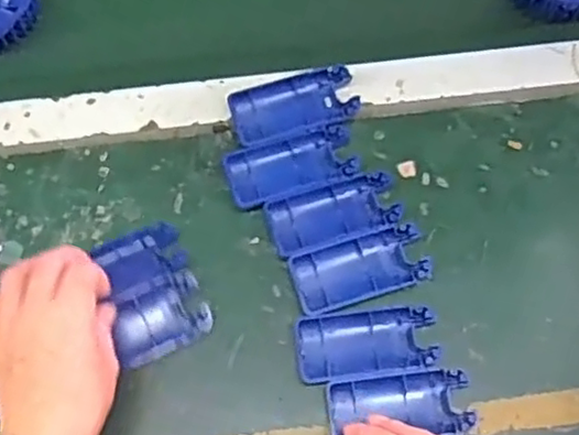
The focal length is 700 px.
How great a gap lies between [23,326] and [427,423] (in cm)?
25.7

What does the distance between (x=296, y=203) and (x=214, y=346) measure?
119 mm

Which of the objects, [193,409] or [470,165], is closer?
[193,409]

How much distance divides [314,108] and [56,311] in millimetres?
250

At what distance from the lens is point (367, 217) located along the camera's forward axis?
0.504 m

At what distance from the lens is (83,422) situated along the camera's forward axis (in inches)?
15.46

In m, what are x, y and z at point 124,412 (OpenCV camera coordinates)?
(-0.109, 0.130, 0.458)

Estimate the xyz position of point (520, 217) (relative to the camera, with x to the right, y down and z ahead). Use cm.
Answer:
(16.9, 0.0, 51.2)

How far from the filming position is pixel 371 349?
0.472 m

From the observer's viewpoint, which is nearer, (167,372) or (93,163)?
(167,372)

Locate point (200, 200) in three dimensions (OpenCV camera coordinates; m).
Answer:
(-0.065, -0.012, 0.517)

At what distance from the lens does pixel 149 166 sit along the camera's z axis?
1.728 ft

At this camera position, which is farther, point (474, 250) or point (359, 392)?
point (474, 250)

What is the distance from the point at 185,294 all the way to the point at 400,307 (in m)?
0.148

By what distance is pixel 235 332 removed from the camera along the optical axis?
0.478 meters

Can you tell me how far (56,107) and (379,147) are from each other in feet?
0.813

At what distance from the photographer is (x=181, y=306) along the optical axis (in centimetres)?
47.5

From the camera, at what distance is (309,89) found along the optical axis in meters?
0.540

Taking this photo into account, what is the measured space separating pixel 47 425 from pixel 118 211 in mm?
179

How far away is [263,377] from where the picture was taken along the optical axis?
1.540 ft

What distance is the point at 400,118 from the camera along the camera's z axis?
1.790ft
